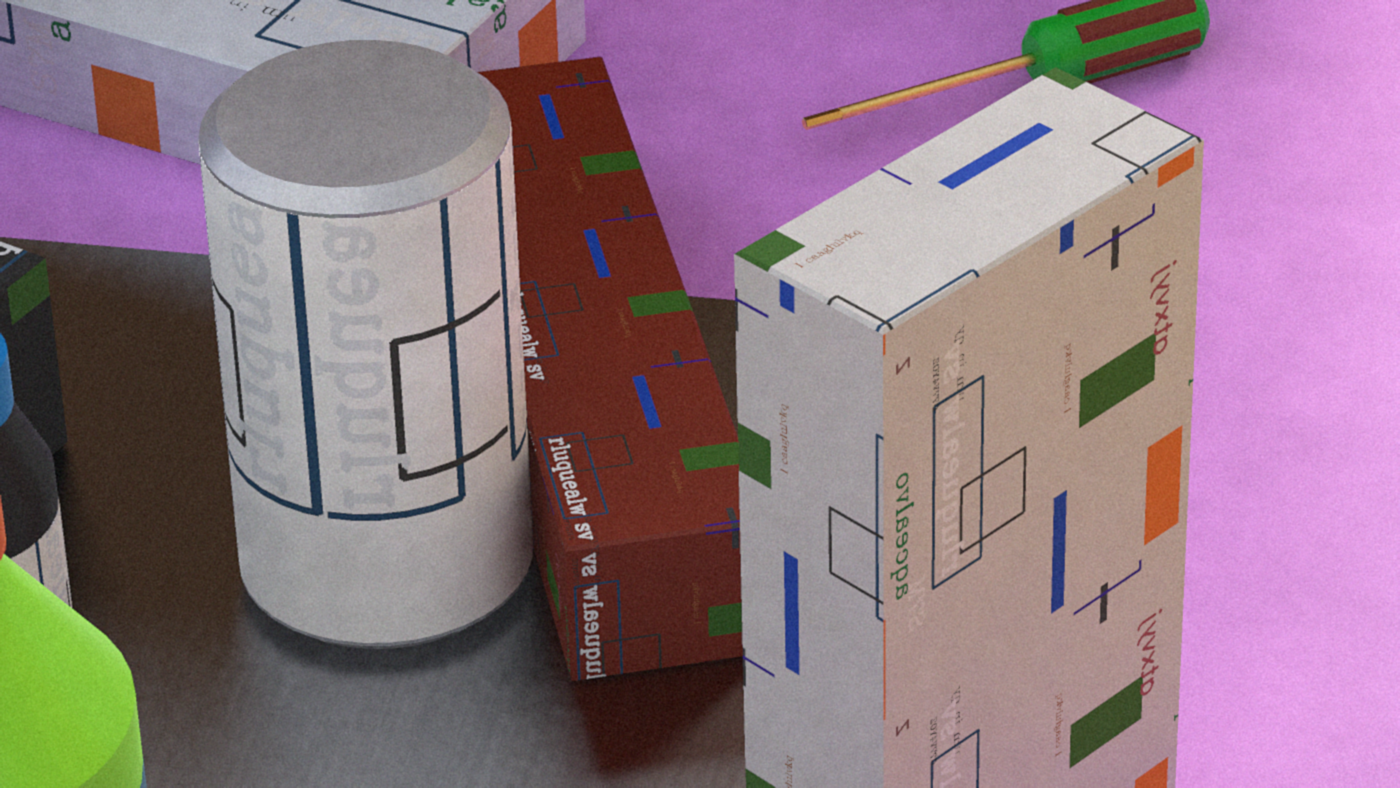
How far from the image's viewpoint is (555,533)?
107.3 centimetres

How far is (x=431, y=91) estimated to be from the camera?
1050 millimetres

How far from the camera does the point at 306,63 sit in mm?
1060

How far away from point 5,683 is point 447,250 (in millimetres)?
193

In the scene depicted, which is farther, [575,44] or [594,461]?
[575,44]

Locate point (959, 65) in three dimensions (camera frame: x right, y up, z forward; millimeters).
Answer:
(67, 85, 1284)

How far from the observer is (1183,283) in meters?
0.949

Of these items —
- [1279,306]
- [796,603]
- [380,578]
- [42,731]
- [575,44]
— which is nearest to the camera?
[42,731]

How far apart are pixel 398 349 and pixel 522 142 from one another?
0.158 metres

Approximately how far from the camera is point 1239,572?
3.635ft

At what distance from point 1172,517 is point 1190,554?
0.134m

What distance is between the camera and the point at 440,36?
1236mm

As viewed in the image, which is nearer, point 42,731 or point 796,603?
point 42,731

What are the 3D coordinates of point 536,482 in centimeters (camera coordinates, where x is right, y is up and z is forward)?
(-3.6, -2.0, 109.5)

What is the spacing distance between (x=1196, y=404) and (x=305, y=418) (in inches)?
8.95

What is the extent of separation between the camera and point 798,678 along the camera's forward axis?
0.951 m

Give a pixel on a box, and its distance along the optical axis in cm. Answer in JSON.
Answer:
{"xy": [616, 394], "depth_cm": 110.4}

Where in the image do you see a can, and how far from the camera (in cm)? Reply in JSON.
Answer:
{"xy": [370, 340], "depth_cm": 103.8}

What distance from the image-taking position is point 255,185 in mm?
1026
